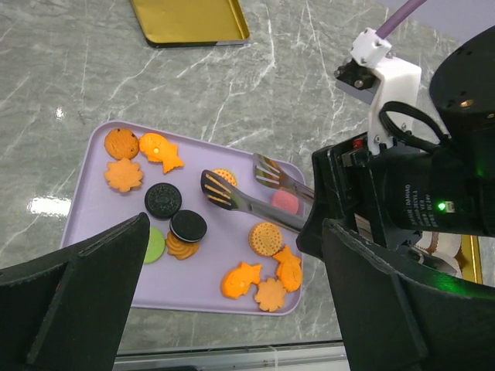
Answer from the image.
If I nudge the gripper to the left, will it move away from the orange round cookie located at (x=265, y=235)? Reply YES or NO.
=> YES
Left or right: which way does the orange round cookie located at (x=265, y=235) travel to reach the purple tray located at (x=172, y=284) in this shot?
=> left
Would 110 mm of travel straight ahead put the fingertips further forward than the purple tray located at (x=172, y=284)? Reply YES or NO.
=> YES
